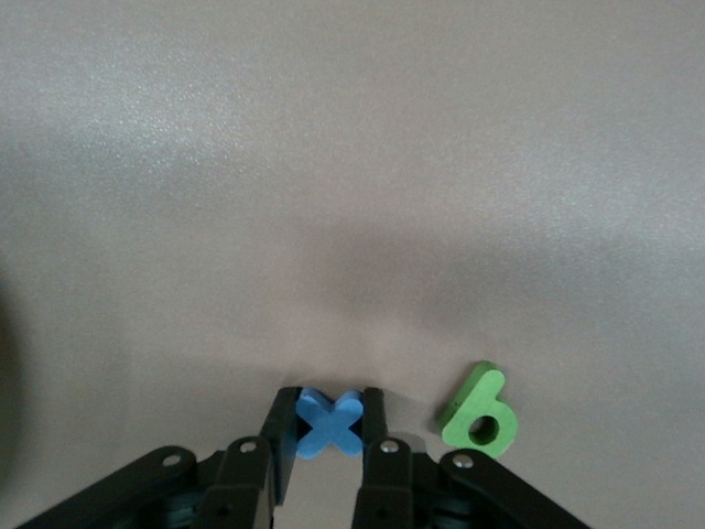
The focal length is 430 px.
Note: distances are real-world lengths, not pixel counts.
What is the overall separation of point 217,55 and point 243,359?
103mm

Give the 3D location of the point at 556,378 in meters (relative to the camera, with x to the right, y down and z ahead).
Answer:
(0.074, 0.040, 0.156)

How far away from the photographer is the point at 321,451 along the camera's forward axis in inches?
5.91

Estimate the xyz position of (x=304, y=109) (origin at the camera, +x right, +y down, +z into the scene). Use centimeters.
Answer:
(-1.7, -5.3, 14.0)

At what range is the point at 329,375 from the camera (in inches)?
6.10

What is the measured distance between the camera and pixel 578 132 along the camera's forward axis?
142mm

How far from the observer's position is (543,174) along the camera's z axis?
144 millimetres

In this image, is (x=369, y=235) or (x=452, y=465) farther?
(x=369, y=235)

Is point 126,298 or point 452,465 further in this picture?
point 126,298

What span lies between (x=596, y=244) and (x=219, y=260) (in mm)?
131

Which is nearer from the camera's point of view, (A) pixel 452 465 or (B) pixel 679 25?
(A) pixel 452 465

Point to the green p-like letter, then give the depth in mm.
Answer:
[477,409], 149 mm

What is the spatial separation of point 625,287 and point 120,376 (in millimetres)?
185

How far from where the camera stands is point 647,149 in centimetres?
14.3

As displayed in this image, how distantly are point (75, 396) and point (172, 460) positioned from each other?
0.07 m

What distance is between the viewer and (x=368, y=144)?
0.467 feet

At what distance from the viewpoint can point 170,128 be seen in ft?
0.46

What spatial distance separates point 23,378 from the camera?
15.5 centimetres
